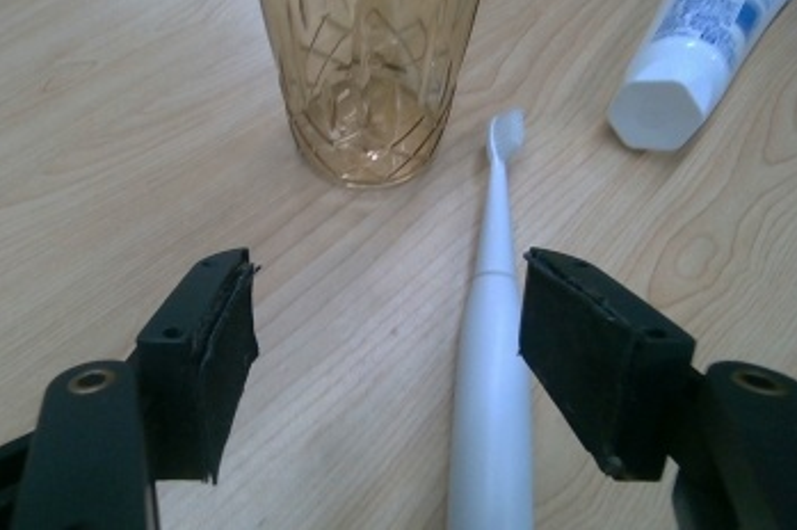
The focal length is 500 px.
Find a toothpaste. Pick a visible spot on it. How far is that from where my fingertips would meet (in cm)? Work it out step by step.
Where the fingertips would meet: pixel (378, 289), depth ~ 11.4 cm
Toothpaste: pixel (713, 17), depth ~ 21.4 cm
Ahead = object depth - fingertip depth = 21.4 - 11.4 = 10.0 cm
Right of the fingertips ~ 15.5 cm
Down from the fingertips ~ -11.2 cm
Straight-line distance = sqrt(ahead**2 + right**2 + down**2) = sqrt(10.0**2 + 15.5**2 + (-11.2)**2) = 21.6 cm
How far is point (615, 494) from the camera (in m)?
0.162
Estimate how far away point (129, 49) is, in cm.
27.0
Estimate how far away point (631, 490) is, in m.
0.163
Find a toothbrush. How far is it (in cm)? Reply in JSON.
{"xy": [492, 496], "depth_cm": 14.7}
